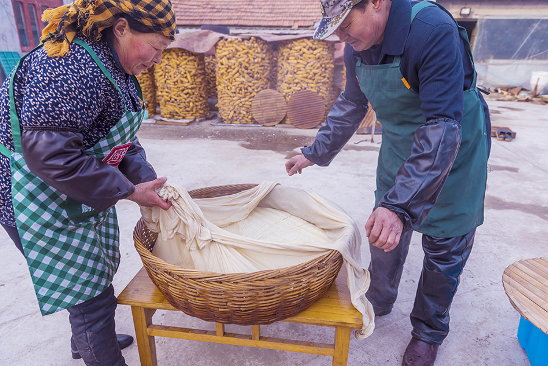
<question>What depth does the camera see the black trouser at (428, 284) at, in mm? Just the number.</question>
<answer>1590</answer>
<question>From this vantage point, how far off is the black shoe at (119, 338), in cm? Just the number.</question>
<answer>173.1</answer>
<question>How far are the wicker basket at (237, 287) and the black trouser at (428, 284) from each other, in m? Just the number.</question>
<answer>0.760</answer>
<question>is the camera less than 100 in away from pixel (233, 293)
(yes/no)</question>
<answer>yes</answer>
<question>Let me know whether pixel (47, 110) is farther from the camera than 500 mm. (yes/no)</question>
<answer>yes</answer>
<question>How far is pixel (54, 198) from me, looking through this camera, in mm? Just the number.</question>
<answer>1289</answer>
